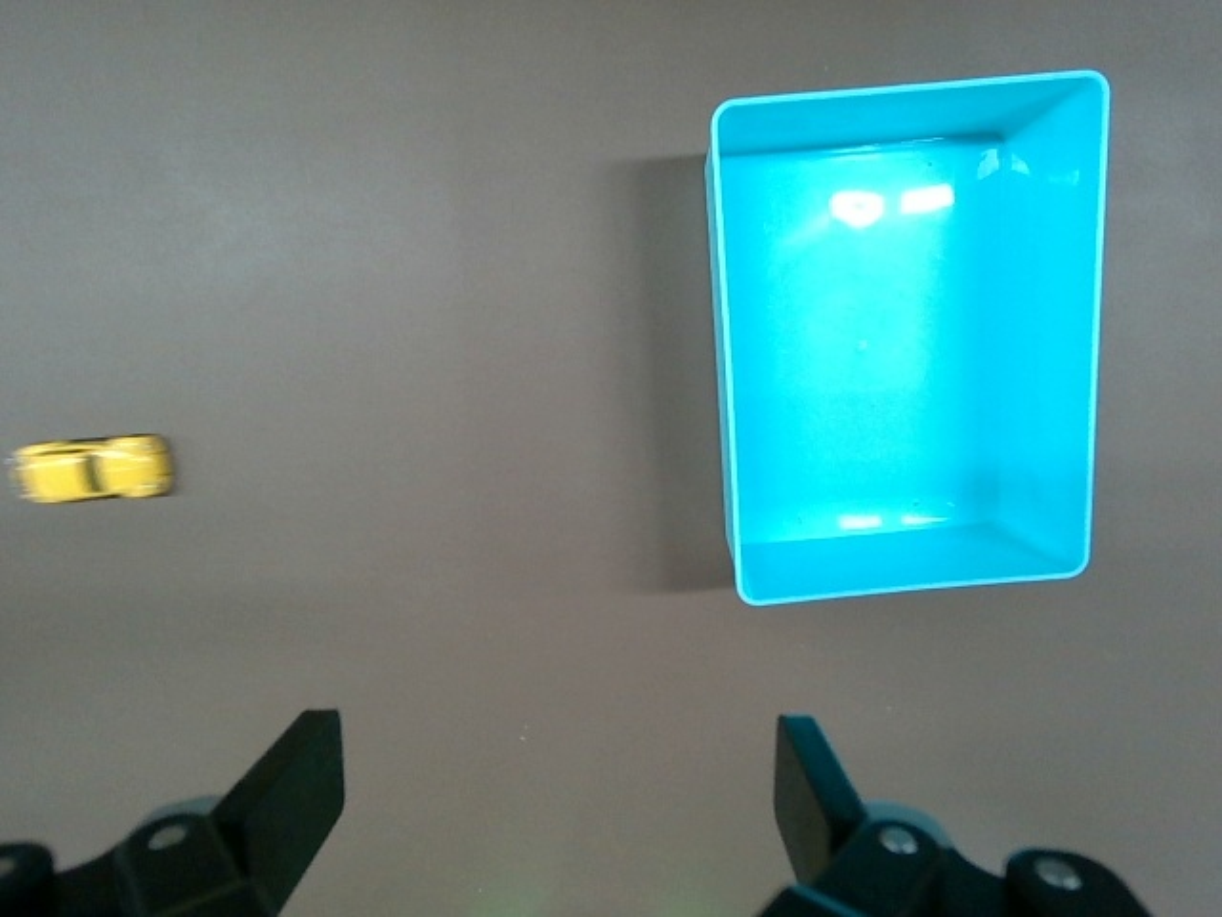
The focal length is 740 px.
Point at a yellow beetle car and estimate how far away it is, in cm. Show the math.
Position in the image: (94, 469)
Edge pixels: (14, 475), (172, 464)
Size in pixels = √((172 - 14)² + (475 - 464)²) = 158 px
Physical size ≈ 12.6 cm
Distance from the camera = focal length × physical size / size in pixels = 740 × 12.6 / 158 = 59.0 cm
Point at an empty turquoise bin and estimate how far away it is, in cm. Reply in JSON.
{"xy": [898, 344], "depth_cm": 56.6}
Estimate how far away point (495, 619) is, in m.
0.60
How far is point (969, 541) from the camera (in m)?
0.56
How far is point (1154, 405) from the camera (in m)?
0.58
